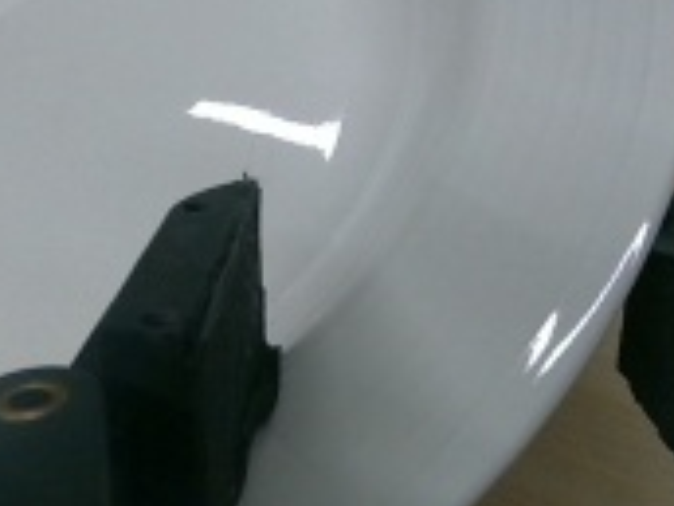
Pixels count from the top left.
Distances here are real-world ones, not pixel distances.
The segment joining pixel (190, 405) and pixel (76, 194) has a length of 0.10 metres.
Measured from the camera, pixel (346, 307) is 0.10 metres away.
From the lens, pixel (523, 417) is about 0.08 metres away.
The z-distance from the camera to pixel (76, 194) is 0.16 metres.
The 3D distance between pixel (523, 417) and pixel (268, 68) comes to 0.10 metres.
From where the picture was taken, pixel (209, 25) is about 0.17 metres away.
